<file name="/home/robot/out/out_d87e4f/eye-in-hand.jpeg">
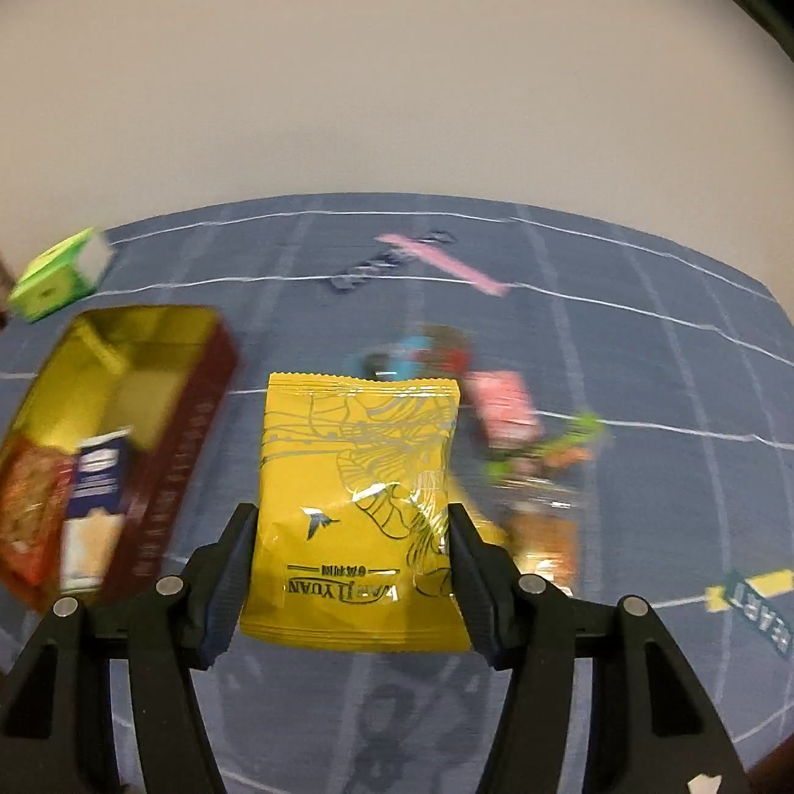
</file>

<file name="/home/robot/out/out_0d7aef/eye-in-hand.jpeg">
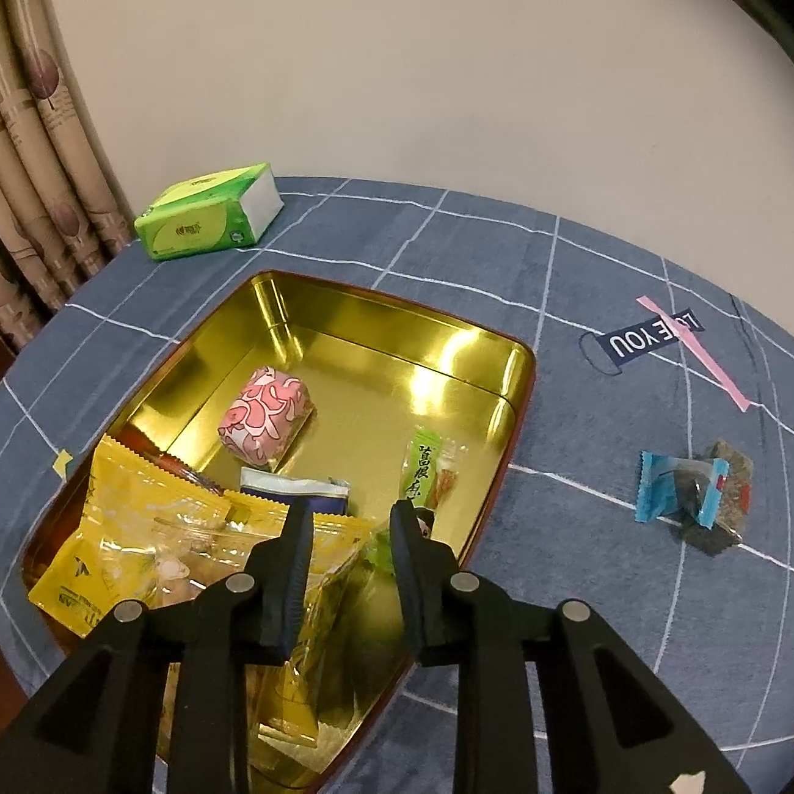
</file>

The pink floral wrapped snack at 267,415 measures 1.5 inches across.
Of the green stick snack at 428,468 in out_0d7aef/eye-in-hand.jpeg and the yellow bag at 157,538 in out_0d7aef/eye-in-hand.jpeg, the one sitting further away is the green stick snack.
